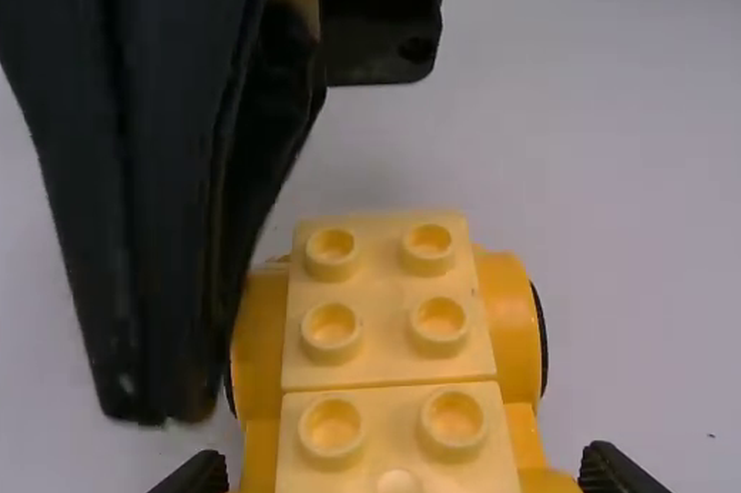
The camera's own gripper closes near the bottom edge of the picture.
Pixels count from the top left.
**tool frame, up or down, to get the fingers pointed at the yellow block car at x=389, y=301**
up

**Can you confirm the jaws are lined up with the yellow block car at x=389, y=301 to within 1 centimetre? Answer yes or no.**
no

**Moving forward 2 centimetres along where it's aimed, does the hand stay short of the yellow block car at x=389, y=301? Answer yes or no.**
no

